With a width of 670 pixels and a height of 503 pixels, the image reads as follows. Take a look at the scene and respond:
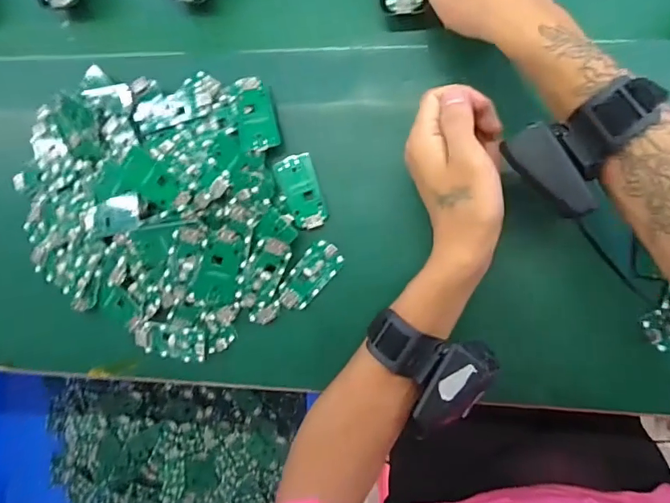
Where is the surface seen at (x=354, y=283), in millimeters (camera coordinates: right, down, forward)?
(17, 27, 395)

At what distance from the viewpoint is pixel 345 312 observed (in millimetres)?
399

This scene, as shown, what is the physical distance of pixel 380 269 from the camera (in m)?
0.39

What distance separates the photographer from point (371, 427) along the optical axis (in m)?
0.35

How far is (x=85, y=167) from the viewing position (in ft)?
1.38

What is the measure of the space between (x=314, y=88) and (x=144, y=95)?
148 millimetres

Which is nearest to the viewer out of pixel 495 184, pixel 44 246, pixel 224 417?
pixel 495 184

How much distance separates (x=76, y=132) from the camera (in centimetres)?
42.5

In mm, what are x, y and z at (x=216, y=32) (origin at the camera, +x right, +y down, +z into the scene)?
(-114, -213, 449)

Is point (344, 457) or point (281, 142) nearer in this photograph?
point (344, 457)

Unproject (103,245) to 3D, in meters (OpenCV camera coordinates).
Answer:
(-0.199, -0.006, 0.413)

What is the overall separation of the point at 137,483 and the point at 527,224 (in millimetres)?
744

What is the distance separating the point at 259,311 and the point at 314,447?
11.9cm

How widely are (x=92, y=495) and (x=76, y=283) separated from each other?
1.848ft

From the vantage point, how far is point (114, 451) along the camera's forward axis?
0.80 metres

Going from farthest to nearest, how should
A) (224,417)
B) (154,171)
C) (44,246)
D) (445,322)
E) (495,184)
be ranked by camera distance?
(224,417)
(44,246)
(154,171)
(445,322)
(495,184)

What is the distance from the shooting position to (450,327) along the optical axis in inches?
13.21

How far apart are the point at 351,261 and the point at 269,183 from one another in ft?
0.32

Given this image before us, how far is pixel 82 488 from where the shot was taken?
81.7 cm

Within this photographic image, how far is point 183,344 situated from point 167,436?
17.60 inches

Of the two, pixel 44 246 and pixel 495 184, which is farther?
pixel 44 246

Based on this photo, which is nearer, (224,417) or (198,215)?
(198,215)

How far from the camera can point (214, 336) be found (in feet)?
1.35
